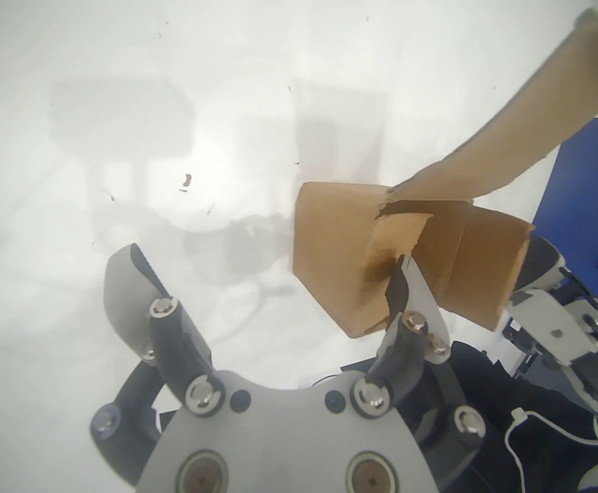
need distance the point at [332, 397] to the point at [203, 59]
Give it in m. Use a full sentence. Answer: The segment joining the point at [332, 397] and the point at [203, 59] has a length of 0.173 m.
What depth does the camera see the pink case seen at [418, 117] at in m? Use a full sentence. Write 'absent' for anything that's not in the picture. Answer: absent
